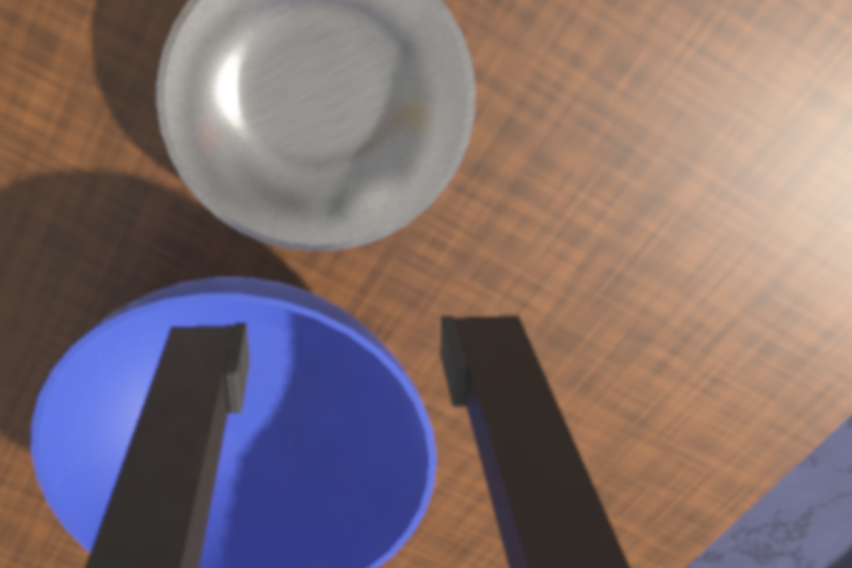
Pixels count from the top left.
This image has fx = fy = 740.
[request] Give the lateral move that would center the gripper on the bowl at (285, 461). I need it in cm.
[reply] 2.5 centimeters to the left
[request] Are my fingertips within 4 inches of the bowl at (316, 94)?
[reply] No
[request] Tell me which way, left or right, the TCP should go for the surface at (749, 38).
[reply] Right
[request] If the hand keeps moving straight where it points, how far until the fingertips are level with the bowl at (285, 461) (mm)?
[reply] 184 millimeters
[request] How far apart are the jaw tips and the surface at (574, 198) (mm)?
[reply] 226 millimeters
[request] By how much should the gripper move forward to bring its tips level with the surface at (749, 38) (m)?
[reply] 0.190 meters
